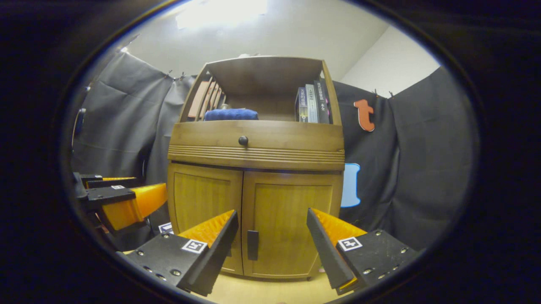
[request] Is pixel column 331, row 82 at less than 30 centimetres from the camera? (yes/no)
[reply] no
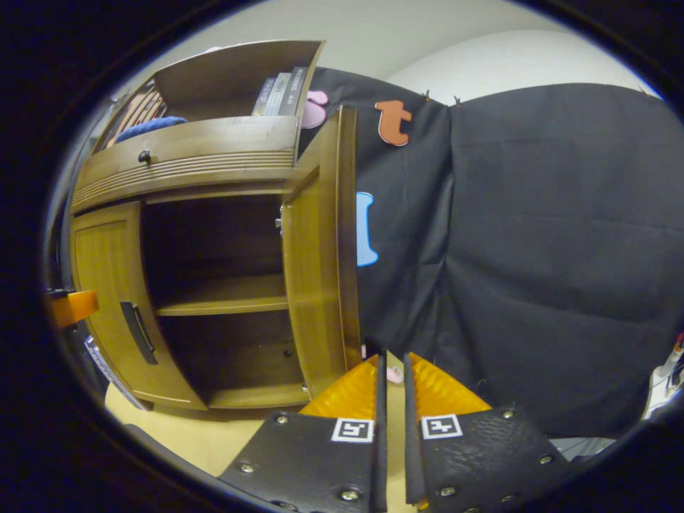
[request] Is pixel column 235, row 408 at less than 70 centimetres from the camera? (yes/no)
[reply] yes
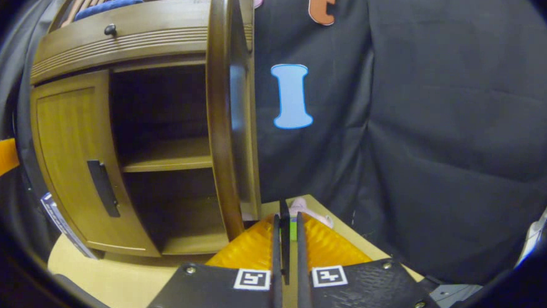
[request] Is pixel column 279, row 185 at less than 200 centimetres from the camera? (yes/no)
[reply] yes
